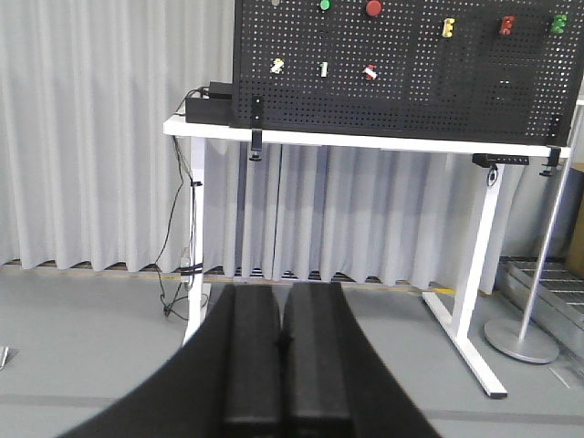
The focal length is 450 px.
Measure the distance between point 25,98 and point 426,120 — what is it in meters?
1.631

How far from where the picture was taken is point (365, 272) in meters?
2.185

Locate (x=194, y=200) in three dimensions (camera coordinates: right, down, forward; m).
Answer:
(-0.296, 0.003, 1.545)

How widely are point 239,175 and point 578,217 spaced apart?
1538 mm

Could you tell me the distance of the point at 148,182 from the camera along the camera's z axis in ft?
6.717

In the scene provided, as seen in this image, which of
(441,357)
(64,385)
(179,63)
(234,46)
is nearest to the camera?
(234,46)

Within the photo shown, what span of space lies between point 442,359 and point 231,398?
1.839 m

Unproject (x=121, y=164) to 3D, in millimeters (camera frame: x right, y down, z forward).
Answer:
(-701, -153, 1989)

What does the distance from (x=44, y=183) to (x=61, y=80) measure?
0.472 meters

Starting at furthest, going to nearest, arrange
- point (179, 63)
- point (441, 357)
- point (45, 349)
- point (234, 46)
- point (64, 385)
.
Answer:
point (179, 63) > point (441, 357) > point (45, 349) > point (64, 385) > point (234, 46)

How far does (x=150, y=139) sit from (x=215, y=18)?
0.584 metres

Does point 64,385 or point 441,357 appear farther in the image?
point 441,357

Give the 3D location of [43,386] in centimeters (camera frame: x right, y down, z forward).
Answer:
(-73.1, 57.5, 139.6)

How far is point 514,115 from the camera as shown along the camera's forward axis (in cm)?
130.6

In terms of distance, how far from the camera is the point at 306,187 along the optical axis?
6.646 feet

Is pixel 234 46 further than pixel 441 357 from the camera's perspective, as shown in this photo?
No

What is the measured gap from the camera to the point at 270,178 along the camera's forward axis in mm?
2010

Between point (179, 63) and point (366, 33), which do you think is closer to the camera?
point (366, 33)

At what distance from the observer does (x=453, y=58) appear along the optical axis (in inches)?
49.04

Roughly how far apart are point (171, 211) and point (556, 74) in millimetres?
1556

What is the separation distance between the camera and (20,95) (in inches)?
74.84

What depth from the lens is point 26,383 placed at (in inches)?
55.04

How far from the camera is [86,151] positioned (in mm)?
1954
